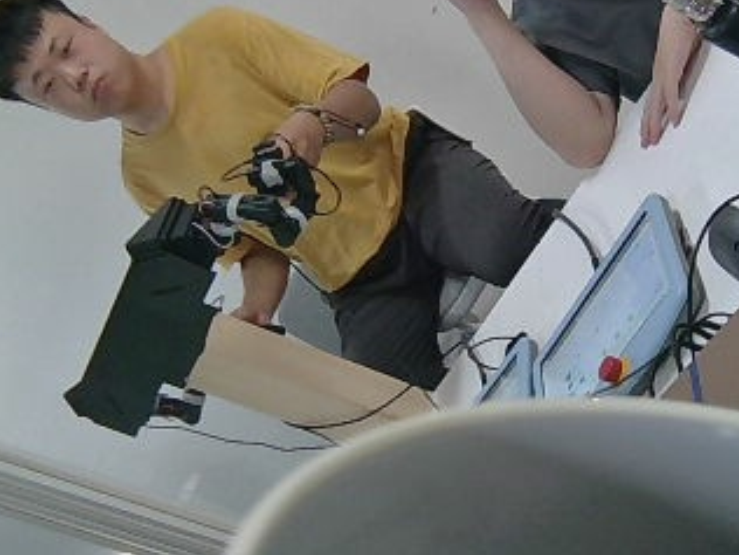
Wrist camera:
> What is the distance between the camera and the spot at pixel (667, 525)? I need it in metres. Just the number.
0.14
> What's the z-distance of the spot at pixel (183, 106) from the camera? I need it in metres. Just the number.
2.17
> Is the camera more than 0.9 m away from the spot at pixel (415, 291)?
Yes.
